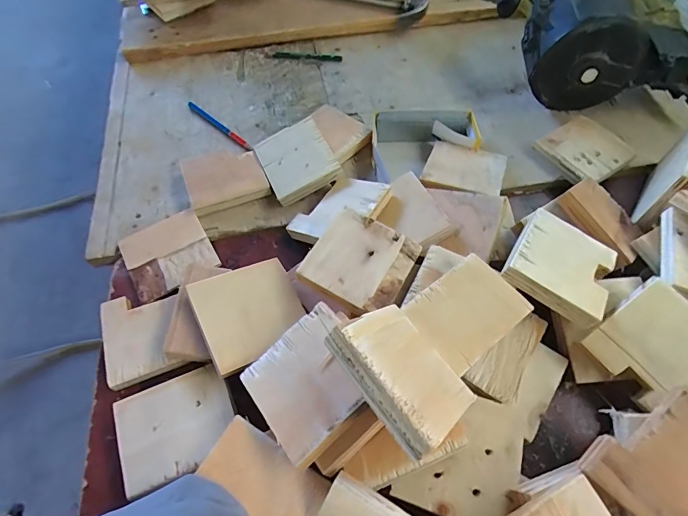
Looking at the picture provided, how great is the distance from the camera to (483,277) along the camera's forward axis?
1.070 ft

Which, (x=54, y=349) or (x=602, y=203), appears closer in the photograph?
(x=602, y=203)

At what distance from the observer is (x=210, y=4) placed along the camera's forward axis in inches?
22.80

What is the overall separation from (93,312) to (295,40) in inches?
34.94

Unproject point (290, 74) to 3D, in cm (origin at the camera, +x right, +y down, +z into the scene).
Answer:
(-8.2, -28.1, 58.9)

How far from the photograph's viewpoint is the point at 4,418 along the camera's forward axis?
0.899 m

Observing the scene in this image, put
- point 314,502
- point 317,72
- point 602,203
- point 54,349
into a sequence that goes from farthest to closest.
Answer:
point 54,349, point 317,72, point 602,203, point 314,502

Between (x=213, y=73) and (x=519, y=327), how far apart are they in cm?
54.9

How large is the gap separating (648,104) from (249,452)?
0.676m

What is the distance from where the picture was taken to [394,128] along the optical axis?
495 millimetres

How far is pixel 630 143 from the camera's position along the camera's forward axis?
0.502 meters

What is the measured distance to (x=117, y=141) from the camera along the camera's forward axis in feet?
1.655

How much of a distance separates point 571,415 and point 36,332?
1210 mm

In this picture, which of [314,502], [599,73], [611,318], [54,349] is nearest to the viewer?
[314,502]

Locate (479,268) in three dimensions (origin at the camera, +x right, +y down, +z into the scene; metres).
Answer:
(0.117, 0.009, 0.331)

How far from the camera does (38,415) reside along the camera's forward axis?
89.2cm

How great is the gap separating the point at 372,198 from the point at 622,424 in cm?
28.3

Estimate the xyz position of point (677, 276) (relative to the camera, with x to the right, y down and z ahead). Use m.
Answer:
(0.295, 0.016, 0.340)

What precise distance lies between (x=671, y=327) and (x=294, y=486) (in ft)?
1.064

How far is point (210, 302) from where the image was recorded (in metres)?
0.338

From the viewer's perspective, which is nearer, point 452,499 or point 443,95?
point 452,499

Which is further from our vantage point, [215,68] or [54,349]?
[54,349]

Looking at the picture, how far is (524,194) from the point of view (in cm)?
47.7
